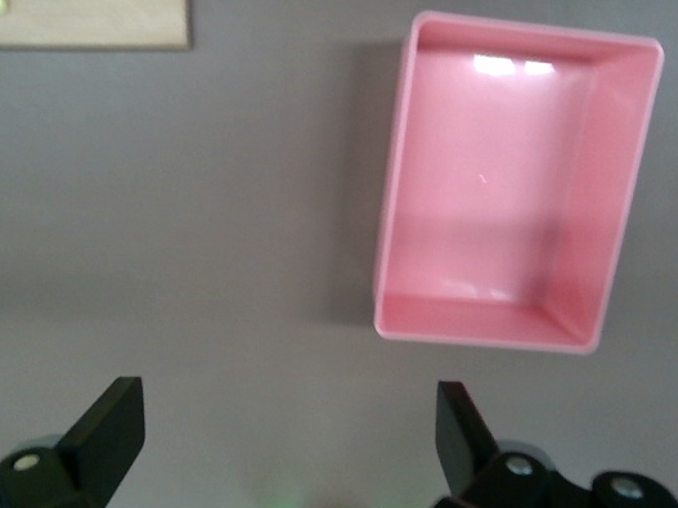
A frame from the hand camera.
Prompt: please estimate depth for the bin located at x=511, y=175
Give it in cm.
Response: Approximately 58.5cm.

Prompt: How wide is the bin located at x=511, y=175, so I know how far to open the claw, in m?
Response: Roughly 0.246m.

